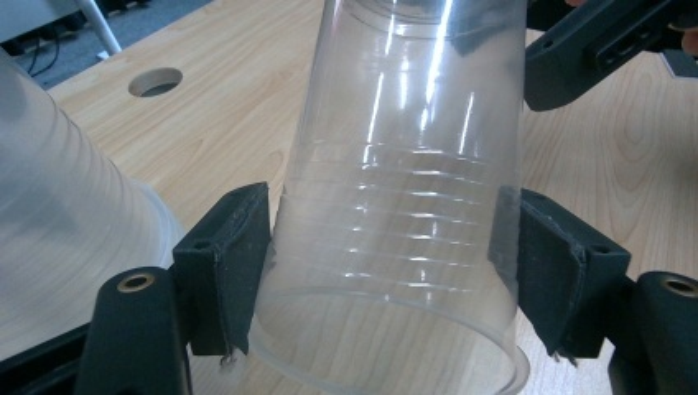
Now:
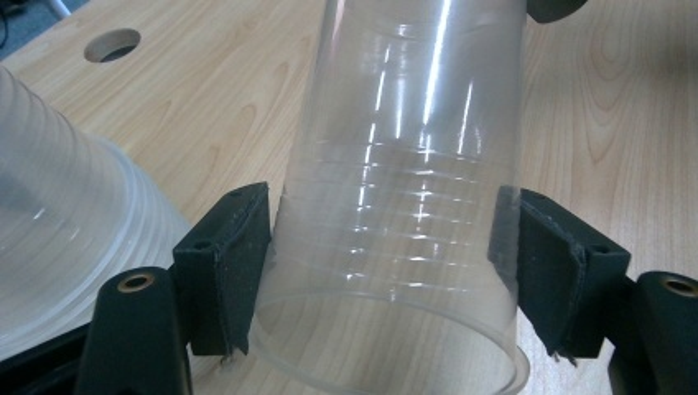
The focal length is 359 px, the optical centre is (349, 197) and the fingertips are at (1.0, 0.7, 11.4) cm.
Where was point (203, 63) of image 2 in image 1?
[238, 106]
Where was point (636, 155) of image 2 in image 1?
[661, 240]
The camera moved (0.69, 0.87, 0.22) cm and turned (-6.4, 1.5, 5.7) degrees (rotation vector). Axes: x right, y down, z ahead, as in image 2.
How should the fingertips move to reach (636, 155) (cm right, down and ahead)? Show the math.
In image 1: (661, 240)
Lens distortion: small, but the shift is too small to rely on once the turn is undone
Estimated depth ≈ 20.6 cm
Right of the camera ≈ 16.7 cm
Down from the camera ≈ -2.5 cm
Offset = (right, down, depth) - fingertips = (16.7, -2.5, 20.6) - (1.0, 0.7, 11.4) = (15.7, -3.2, 9.2) cm
Would the fingertips close on that exact spot? no
